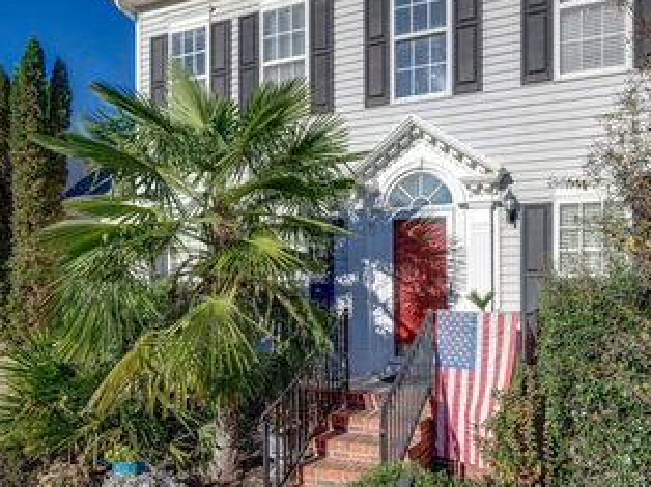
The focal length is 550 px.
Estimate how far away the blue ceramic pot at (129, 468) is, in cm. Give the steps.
Endpoints: (111, 467), (147, 467)
Real size ≈ 34.8 cm
Size in pixels = 147 - 111 = 36 px
Depth = focal length * real size / size in pixels = 550 * 34.8 / 36 = 531.7 cm
